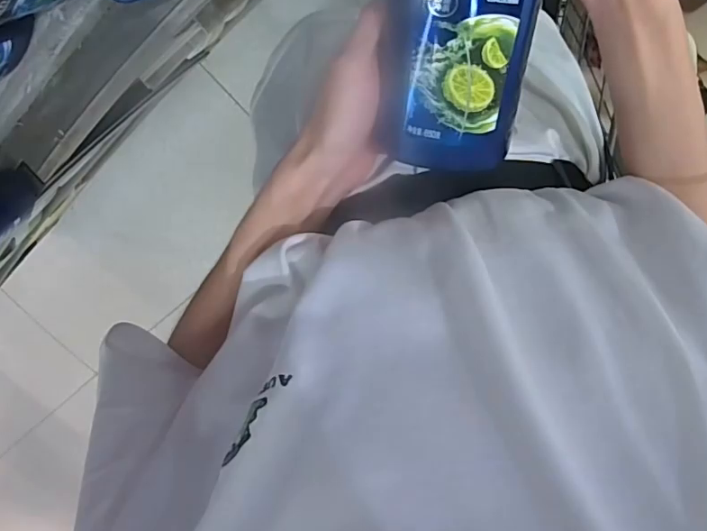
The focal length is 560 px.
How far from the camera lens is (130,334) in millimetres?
406

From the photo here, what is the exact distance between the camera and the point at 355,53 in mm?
299

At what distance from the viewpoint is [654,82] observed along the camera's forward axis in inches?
10.33

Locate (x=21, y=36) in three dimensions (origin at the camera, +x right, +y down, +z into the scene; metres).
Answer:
(-0.289, -0.185, 0.383)

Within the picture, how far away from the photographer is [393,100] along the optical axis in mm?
309

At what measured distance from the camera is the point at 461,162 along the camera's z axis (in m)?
0.334

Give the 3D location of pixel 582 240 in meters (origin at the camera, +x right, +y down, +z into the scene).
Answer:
(0.124, -0.012, 0.283)

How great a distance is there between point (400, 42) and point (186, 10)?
301 mm

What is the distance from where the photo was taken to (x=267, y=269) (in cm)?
34.4

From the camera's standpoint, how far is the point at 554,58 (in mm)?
459

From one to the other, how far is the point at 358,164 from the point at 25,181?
45.7cm

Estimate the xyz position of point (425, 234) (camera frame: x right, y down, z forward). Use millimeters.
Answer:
(39, -17, 299)

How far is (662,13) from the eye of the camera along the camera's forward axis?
23.2 centimetres

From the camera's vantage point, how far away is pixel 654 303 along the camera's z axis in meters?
0.236
